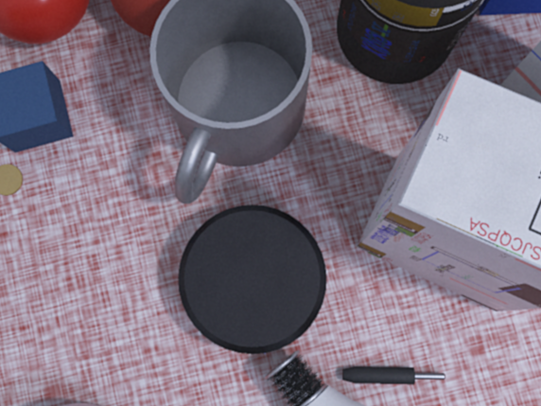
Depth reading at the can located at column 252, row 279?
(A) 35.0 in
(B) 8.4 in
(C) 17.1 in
(C) 17.1 in
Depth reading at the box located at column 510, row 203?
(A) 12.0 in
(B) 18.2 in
(A) 12.0 in
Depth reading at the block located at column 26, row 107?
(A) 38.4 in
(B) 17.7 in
(B) 17.7 in
